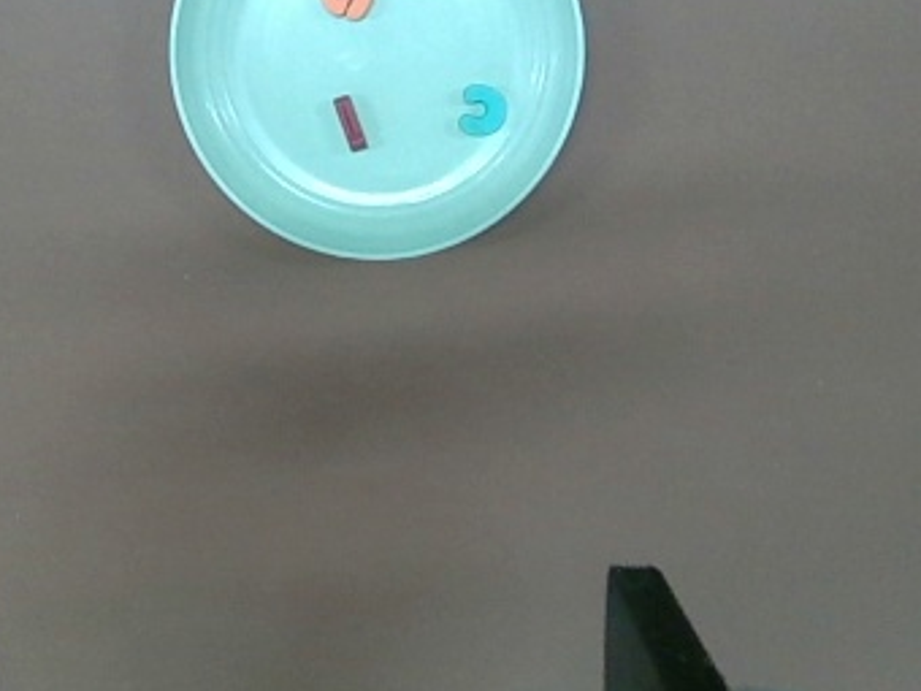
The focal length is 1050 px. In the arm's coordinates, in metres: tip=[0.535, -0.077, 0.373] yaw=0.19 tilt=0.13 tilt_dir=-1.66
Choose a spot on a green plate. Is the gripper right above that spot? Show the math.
Green plate: at (386, 128)
Going straight down, the gripper lands at: (371, 159)
Error right in the image ≈ 0.008 m
Error up in the image ≈ 0.015 m
Image right, in the arm's axes = (cos(yaw), sin(yaw)) = (cos(0.19), sin(0.19)) = (0.982, 0.189)
Image up, in the arm's axes = (-sin(yaw), cos(yaw)) = (-0.189, 0.982)
Move = error right × image right + error up × image up = 0.008 × (0.982, 0.189) + 0.015 × (-0.189, 0.982) = (0.005, 0.016) m
Goal = tip + move = (0.535, -0.077) + (0.005, 0.016) = (0.540, -0.061) m
Distance to move = √(0.005² + 0.016²) = 0.017 m
Lined up (within 0.02 m)? 0.017 < 0.02, so yes
